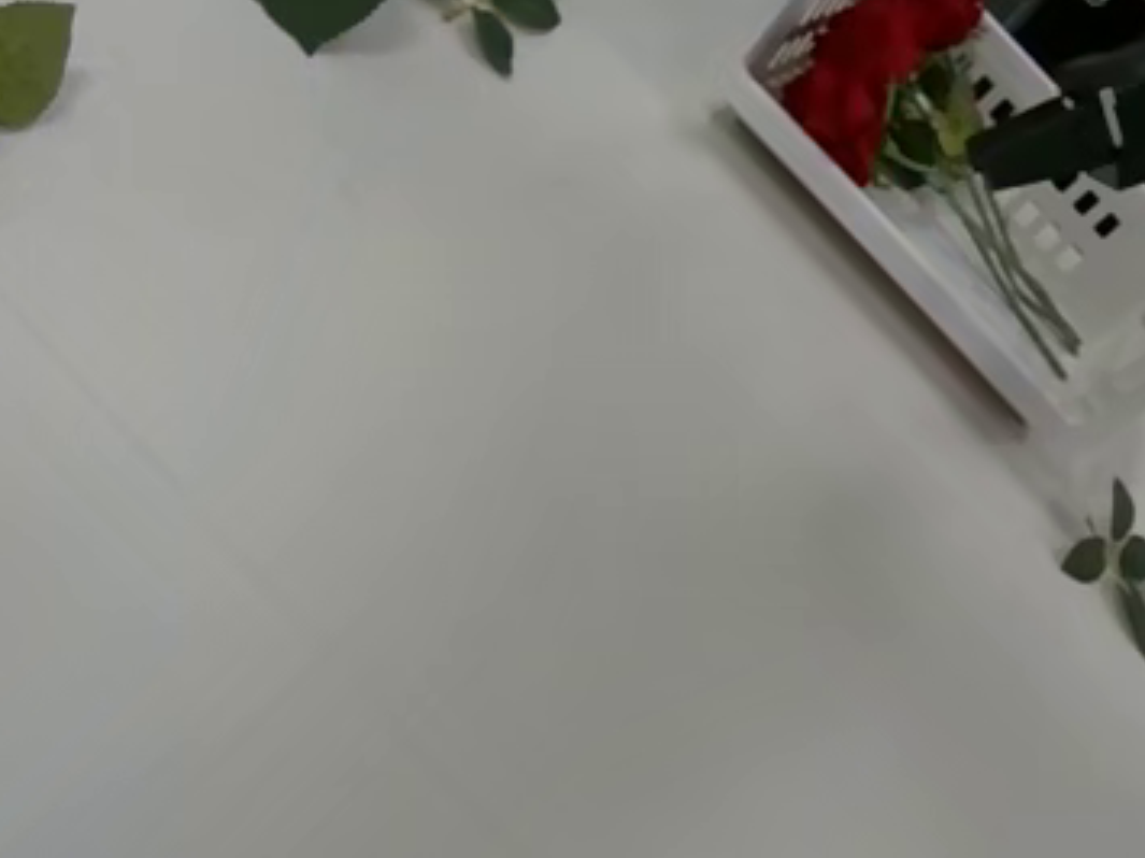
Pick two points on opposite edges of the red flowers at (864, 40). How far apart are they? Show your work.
Real size ≈ 7.4 cm
Edge pixels: (830, 16), (914, 75)
Apparent size = √((914 - 830)² + (75 - 16)²) = 103 px
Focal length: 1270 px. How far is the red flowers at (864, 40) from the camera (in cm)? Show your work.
Distance from the camera = focal length · real size / apparent size = 1270 · 7.4 / 103 = 91.2 cm
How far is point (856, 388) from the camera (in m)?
0.758
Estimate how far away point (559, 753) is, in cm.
46.6
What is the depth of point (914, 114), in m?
0.948
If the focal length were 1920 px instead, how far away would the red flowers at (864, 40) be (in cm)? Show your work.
Distance from the camera = focal length · real size / apparent size = 1920 · 7.4 / 103 = 137.9 cm
